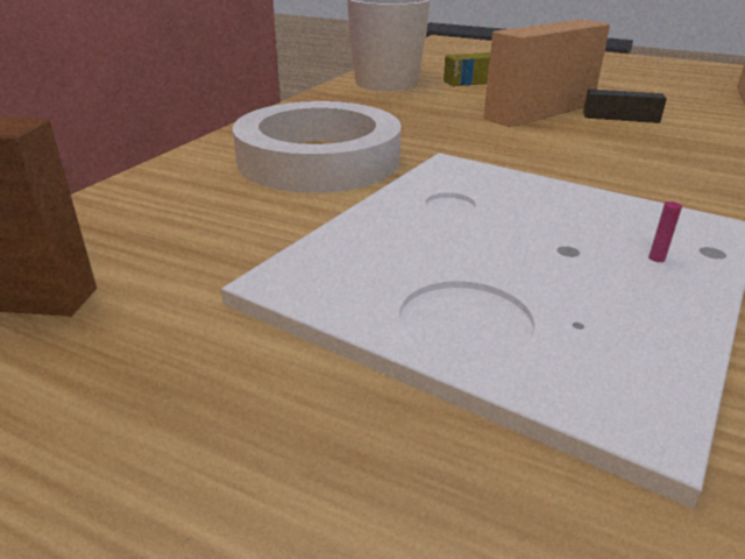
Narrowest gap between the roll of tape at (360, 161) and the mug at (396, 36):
13 cm
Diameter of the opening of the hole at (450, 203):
3 cm
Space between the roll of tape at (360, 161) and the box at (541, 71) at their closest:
10 cm
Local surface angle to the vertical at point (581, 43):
0 deg
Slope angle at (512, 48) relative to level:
90 deg
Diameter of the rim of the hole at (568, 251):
1 cm
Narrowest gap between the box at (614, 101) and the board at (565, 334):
16 cm
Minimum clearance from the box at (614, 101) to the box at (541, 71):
1 cm
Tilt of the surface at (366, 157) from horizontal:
90 deg
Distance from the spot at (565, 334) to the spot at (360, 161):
17 cm
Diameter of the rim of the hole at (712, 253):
1 cm
